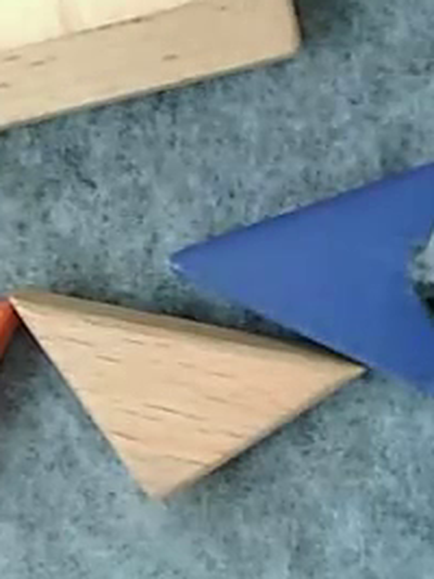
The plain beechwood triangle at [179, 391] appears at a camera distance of 13.3 cm.
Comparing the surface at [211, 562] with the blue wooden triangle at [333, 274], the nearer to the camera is the blue wooden triangle at [333, 274].
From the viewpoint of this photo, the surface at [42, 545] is 15.1 cm away.
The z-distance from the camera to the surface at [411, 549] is 14.3 cm.
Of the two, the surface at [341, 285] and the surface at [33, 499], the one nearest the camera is the surface at [341, 285].
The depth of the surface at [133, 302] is 14.2 cm.
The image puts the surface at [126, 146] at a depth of 13.7 cm.
